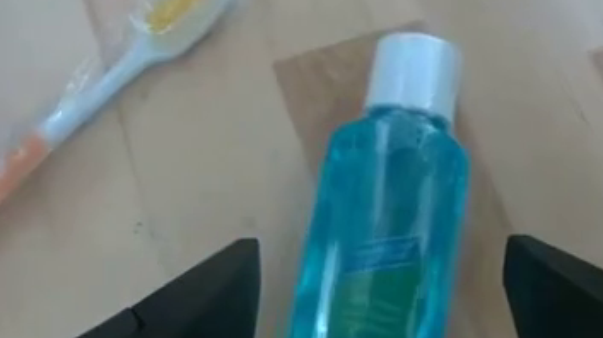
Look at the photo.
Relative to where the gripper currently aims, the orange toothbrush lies eight centimetres to the left and one centimetre up.
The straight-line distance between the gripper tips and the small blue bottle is one centimetre.
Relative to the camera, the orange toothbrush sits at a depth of fourteen centimetres.
